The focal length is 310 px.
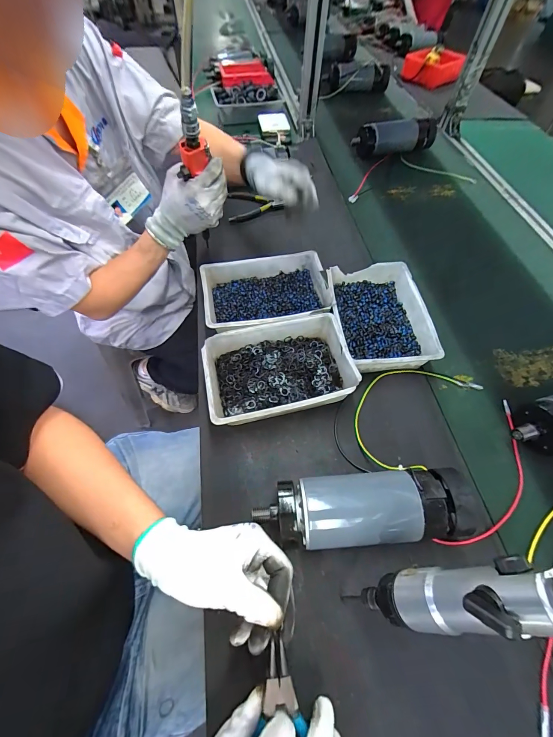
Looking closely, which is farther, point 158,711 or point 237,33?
point 237,33

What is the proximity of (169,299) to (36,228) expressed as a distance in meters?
0.333

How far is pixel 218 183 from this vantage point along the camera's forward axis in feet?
1.586

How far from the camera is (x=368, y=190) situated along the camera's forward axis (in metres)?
0.785

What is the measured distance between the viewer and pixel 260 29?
155.7 cm

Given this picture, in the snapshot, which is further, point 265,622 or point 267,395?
point 267,395

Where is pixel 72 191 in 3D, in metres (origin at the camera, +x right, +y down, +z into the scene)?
(-0.314, -0.272, 0.481)

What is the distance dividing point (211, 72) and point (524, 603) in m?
1.561

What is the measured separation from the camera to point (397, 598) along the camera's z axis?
0.845 ft

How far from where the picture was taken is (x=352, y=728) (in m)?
0.284

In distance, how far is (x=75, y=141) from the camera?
1.601 feet

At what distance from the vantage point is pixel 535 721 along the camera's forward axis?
0.951 ft

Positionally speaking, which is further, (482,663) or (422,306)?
(422,306)

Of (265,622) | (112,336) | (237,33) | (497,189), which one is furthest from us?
(237,33)

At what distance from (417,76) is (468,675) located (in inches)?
67.54

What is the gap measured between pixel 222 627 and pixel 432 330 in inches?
18.16

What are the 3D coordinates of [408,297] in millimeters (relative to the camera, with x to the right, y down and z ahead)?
(227, -122, 537)

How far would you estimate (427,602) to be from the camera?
9.28 inches

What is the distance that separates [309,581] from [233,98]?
1206 millimetres

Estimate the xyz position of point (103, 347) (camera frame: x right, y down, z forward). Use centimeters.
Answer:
(-53.0, -6.5, 95.8)

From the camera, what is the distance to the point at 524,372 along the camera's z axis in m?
0.517

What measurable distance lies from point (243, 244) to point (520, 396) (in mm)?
642

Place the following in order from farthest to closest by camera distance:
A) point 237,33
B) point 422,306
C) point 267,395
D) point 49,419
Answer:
1. point 237,33
2. point 422,306
3. point 267,395
4. point 49,419
